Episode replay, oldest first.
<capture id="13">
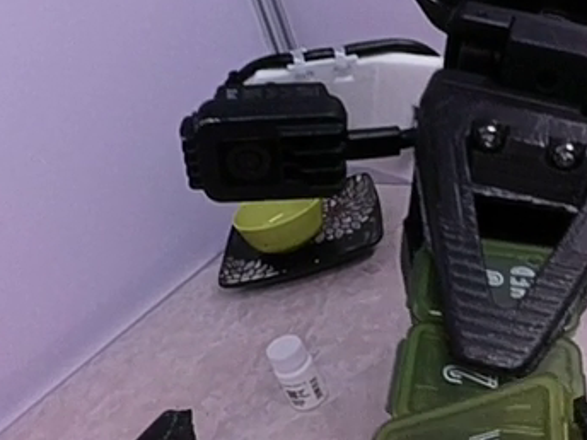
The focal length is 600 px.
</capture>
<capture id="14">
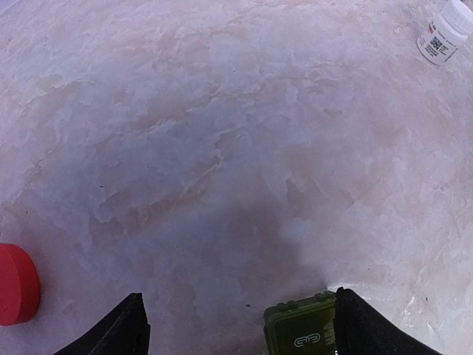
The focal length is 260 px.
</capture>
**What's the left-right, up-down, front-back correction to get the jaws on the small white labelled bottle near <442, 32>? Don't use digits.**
Right sixteen centimetres; up thirteen centimetres; forward eleven centimetres

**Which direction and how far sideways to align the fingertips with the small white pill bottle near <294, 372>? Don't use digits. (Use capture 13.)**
Left six centimetres

